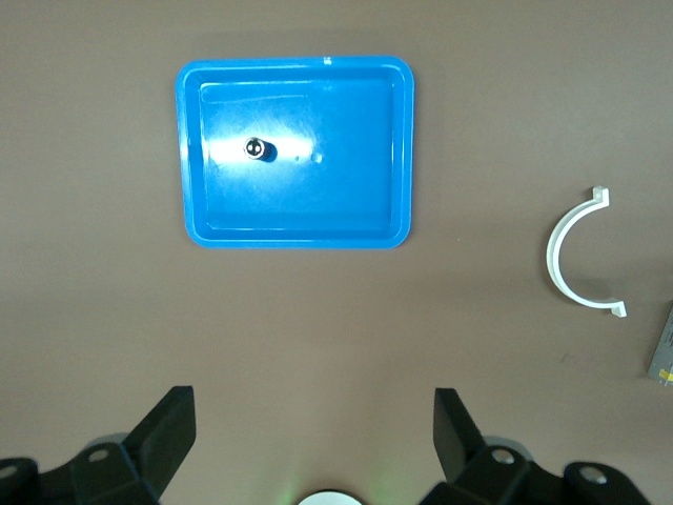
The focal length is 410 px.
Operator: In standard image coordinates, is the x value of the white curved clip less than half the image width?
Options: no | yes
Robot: no
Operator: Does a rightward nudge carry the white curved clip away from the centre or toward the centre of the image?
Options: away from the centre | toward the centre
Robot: away from the centre
